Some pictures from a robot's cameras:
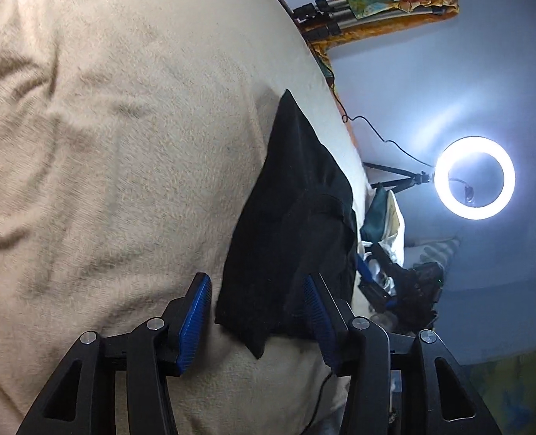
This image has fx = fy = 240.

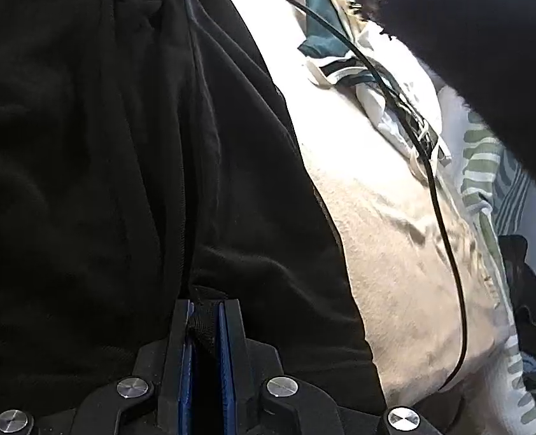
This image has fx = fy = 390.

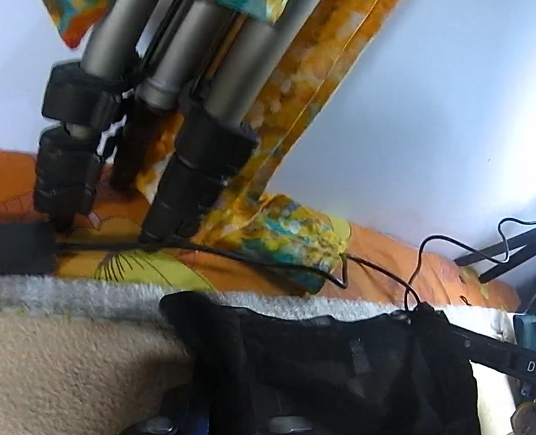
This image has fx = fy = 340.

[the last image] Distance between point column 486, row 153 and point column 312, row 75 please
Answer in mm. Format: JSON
{"result_mm": 205}
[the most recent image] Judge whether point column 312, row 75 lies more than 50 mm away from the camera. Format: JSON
{"result": true}
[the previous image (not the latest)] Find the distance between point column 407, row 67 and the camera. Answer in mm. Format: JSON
{"result_mm": 497}
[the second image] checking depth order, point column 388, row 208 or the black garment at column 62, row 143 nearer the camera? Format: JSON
{"result": "black garment at column 62, row 143"}
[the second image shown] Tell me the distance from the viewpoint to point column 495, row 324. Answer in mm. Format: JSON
{"result_mm": 497}
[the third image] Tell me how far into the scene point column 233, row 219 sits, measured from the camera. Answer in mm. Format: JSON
{"result_mm": 165}
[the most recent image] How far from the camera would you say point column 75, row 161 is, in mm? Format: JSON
{"result_mm": 101}
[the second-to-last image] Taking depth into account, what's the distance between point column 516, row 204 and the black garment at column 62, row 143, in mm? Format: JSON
{"result_mm": 1186}
